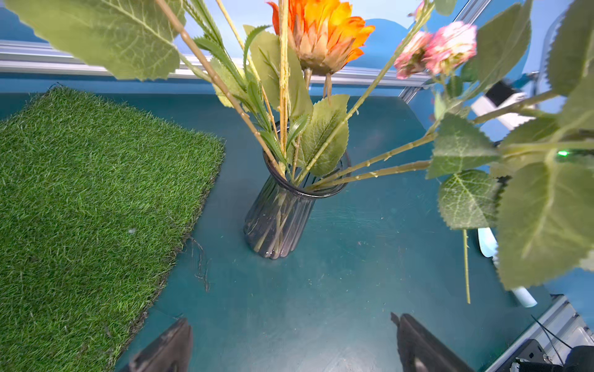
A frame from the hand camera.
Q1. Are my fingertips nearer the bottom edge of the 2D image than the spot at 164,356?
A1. No.

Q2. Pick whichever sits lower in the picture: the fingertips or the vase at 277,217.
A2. In the picture, the fingertips appear lower than the vase at 277,217.

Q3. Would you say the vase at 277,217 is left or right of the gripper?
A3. Relative to my fingers, the vase at 277,217 is on my left.

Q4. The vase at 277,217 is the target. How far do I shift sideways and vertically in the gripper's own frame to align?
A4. In the gripper frame, pointing the fingers straight at the vase at 277,217 calls for a shift of 2.1 centimetres left and 5.4 centimetres down.

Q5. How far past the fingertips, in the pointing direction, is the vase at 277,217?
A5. In the pointing direction, the distance still to close between the jaws and the vase at 277,217 is 17.4 centimetres.

